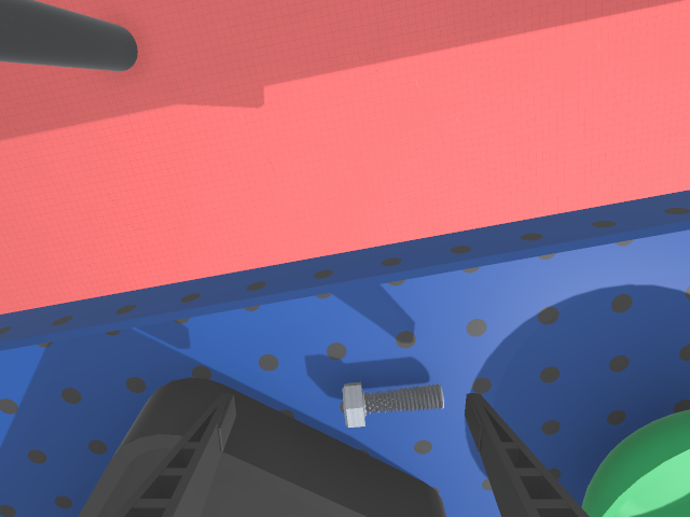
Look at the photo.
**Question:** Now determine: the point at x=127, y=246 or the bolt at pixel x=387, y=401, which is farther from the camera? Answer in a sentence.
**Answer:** The point at x=127, y=246 lies farther out.

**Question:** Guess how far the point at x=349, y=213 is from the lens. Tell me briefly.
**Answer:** Looks like 104.2 cm.

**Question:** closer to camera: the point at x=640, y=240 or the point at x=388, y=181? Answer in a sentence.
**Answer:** The point at x=640, y=240 is the nearer one.

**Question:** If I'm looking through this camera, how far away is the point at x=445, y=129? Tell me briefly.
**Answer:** Roughly 97.5 cm from the viewpoint.

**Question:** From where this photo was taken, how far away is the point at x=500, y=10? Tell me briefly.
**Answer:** Roughly 89.1 cm from the viewpoint.

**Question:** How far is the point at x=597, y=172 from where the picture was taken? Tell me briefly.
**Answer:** Somewhere near 101.4 cm.

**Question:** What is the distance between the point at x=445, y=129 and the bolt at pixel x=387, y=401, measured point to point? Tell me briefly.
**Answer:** Straight line: 92.6 cm.

